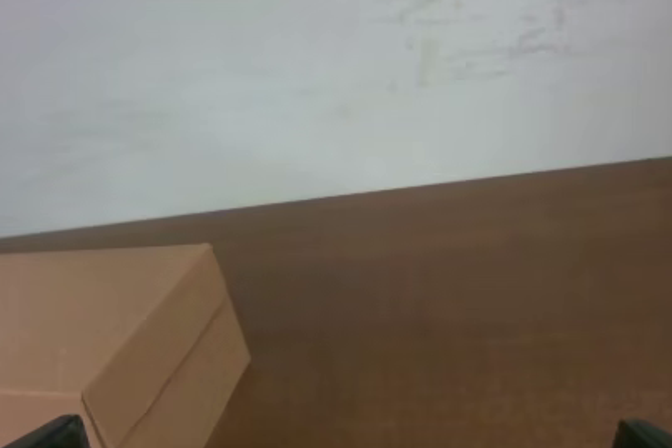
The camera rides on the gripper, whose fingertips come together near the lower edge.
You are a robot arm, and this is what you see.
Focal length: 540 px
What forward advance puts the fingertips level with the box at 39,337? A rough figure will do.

around 6in

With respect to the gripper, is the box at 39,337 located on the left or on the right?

left

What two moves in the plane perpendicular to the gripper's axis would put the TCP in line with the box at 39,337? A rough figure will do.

7in to the left; 4in down

